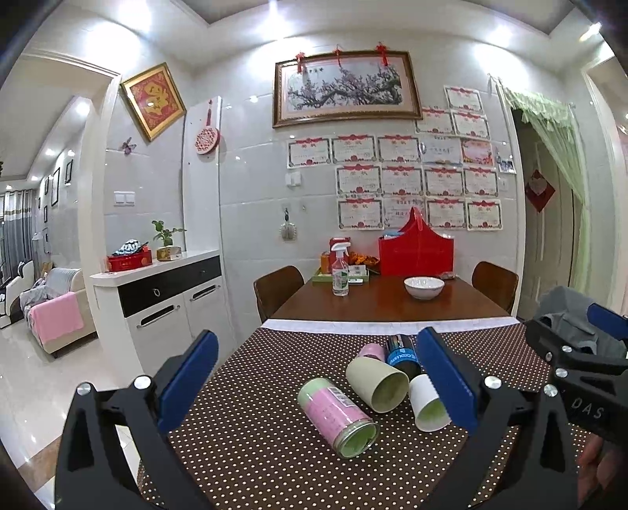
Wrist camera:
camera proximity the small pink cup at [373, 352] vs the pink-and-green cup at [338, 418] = The pink-and-green cup
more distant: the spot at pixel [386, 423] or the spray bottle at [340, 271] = The spray bottle at [340, 271]
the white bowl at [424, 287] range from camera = 37.4 in
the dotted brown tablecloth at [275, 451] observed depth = 10.9 in
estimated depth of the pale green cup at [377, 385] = 13.2 in
